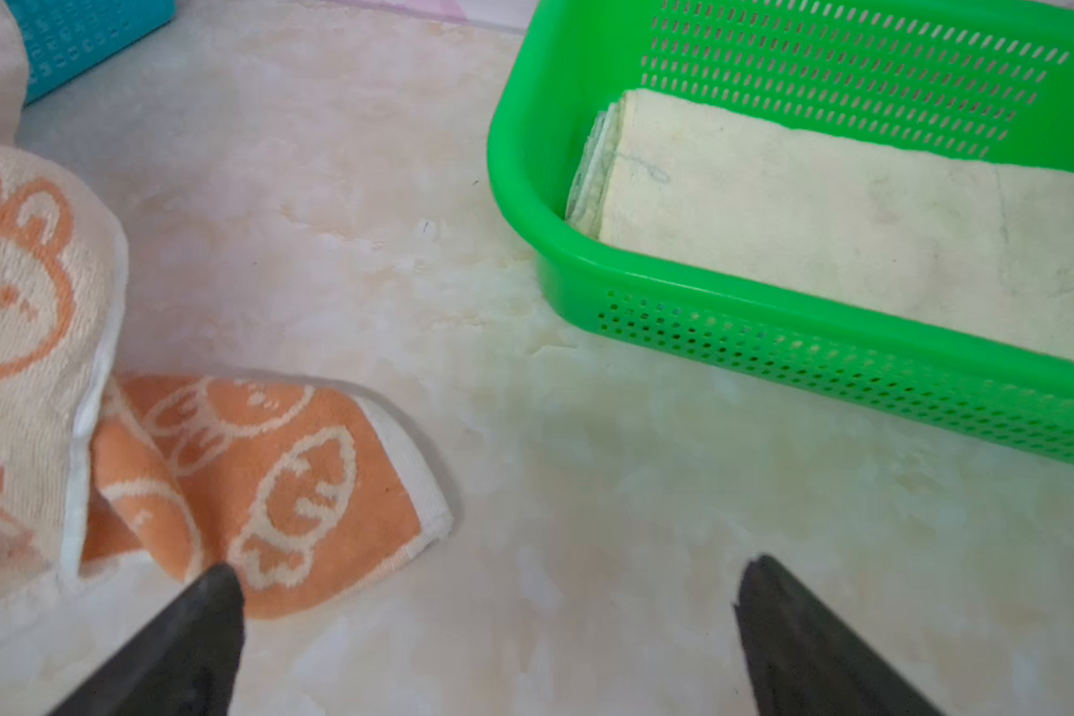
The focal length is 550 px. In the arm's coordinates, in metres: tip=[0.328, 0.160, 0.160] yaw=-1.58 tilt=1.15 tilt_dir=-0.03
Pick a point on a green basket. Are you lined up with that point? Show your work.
Green basket: at (862, 54)
Spot straight below the gripper: (467, 678)
Gap right in the picture: about 0.252 m
Gap up in the picture: about 0.307 m
Picture right, in the arm's axes = (cos(yaw), sin(yaw)) = (cos(-1.58), sin(-1.58)) = (-0.009, -1.000)
Picture up, in the arm's axes = (-sin(yaw), cos(yaw)) = (1.000, -0.009)
Move = gap right * picture right + gap up * picture up = 0.252 * (-0.009, -1.000) + 0.307 * (1.000, -0.009) = (0.305, -0.255) m
New position = tip + move = (0.328, 0.160) + (0.305, -0.255) = (0.633, -0.095) m
Length of the move = sqrt(0.305^2 + (-0.255)^2) = 0.398 m
Lined up (within 0.02 m)? 0.398 >= 0.02, so no
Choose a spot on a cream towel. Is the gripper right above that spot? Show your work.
Cream towel: at (1024, 257)
Spot straight below the gripper: (467, 678)
Gap right in the picture: about 0.264 m
Gap up in the picture: about 0.149 m
Picture right, in the arm's axes = (cos(yaw), sin(yaw)) = (cos(-1.58), sin(-1.58)) = (-0.009, -1.000)
Picture up, in the arm's axes = (-sin(yaw), cos(yaw)) = (1.000, -0.009)
Move = gap right * picture right + gap up * picture up = 0.264 * (-0.009, -1.000) + 0.149 * (1.000, -0.009) = (0.147, -0.265) m
New position = tip + move = (0.328, 0.160) + (0.147, -0.265) = (0.475, -0.105) m
Length of the move = sqrt(0.147^2 + (-0.265)^2) = 0.303 m
Lined up (within 0.02 m)? 0.303 >= 0.02, so no
